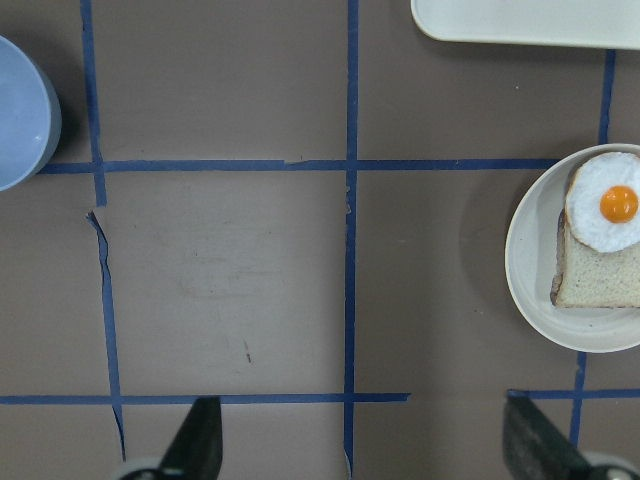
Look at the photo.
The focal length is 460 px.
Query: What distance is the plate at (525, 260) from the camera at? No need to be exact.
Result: ~0.45 metres
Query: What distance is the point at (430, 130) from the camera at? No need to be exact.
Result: ~0.44 metres
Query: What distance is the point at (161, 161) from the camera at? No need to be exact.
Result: ~0.44 metres
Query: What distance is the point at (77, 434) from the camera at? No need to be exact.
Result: ~0.49 metres
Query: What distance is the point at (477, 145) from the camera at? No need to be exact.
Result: ~0.44 metres
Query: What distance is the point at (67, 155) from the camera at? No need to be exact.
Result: ~0.44 metres
